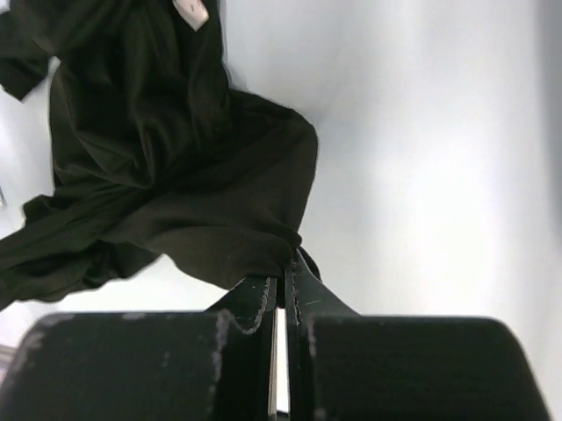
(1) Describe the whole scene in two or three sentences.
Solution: A crumpled piece of very dark fabric lies over a plain white surface on the left side of the view. A black gripper reaches in from the bottom, with its tips at the edge of the fabric. The right side of the surface is mostly empty.
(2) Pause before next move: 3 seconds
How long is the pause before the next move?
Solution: 3 seconds
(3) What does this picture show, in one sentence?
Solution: A black gripper is at the edge of a rumpled dark cloth on a white surface.
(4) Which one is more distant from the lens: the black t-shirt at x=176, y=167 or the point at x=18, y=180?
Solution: point at x=18, y=180
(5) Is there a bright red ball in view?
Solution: No, there isn't.
